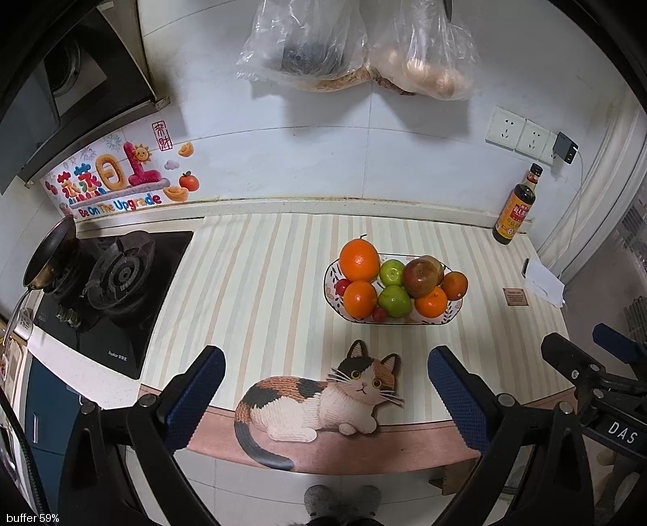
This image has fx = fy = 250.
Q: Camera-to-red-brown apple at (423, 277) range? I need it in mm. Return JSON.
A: {"result_mm": 384}
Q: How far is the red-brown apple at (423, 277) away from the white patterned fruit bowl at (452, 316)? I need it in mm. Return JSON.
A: {"result_mm": 112}
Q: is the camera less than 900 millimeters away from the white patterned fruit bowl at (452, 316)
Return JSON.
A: {"result": true}
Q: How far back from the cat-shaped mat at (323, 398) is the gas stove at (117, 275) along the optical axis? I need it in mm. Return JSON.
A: {"result_mm": 122}
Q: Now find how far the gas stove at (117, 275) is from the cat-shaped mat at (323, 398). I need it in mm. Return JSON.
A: {"result_mm": 599}
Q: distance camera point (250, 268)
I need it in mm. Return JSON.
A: {"result_mm": 524}
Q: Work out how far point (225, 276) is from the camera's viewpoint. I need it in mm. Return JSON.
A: {"result_mm": 513}
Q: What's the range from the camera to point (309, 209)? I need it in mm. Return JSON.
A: {"result_mm": 610}
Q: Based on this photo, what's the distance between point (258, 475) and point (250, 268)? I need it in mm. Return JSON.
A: {"result_mm": 993}
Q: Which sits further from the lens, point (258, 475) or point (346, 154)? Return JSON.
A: {"result": "point (258, 475)"}
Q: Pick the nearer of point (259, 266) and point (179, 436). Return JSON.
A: {"result": "point (179, 436)"}
